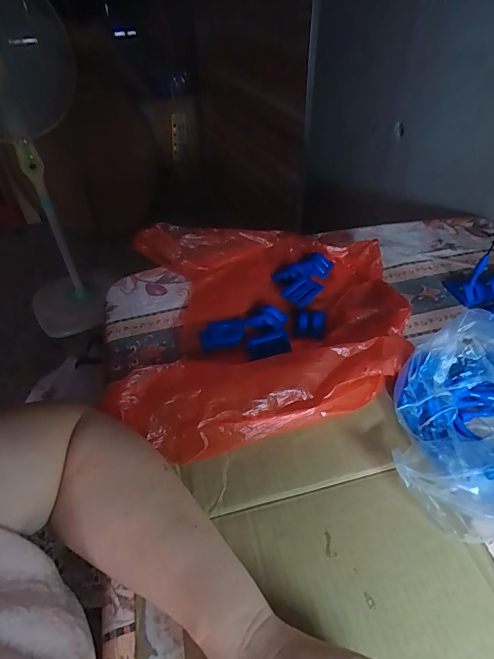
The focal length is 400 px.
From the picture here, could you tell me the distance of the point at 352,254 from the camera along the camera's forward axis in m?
0.54

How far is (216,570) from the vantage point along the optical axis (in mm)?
239

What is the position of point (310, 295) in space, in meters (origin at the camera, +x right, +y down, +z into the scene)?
(0.079, -0.043, 0.498)

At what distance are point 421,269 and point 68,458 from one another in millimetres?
483

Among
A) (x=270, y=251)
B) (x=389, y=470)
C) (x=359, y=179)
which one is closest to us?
(x=389, y=470)

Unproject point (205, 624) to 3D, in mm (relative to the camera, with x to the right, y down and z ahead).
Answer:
(-23, 166, 224)

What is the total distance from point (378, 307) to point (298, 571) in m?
0.29

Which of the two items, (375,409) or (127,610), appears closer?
(127,610)

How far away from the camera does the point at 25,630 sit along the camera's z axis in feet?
0.68

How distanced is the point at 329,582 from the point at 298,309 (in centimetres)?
28.7

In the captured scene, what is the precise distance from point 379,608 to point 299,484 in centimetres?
9.8

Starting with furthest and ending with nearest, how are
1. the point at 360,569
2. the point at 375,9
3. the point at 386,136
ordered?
the point at 386,136, the point at 375,9, the point at 360,569

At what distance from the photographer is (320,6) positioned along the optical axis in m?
0.83

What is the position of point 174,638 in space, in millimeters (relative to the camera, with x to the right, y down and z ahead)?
(-48, 204, 263)

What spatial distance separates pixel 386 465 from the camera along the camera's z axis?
338 mm

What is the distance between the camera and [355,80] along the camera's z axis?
90.2 cm

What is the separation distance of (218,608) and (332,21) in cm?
100.2

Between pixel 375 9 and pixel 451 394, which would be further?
pixel 375 9

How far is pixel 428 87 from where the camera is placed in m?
0.81

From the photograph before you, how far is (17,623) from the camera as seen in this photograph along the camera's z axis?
205 mm

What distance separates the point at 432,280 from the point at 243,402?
1.091 feet

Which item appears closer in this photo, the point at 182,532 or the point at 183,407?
the point at 182,532

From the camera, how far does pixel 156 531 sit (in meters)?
0.25
